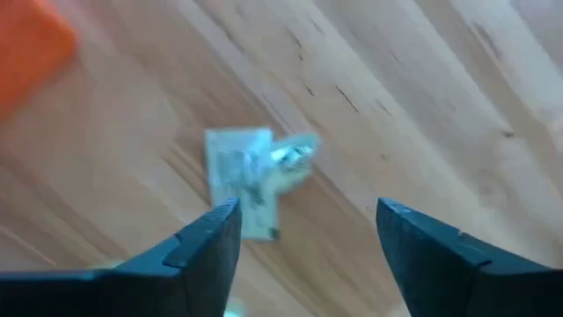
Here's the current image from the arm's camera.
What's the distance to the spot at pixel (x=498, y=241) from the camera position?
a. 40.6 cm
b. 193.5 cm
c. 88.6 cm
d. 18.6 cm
d.
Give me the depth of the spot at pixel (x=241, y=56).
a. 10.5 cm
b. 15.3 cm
b.
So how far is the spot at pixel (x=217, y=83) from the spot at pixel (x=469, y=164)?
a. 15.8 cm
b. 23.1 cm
a.
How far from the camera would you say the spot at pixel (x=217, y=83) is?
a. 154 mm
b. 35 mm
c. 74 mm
a.
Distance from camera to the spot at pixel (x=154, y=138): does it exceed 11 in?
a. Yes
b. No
b.
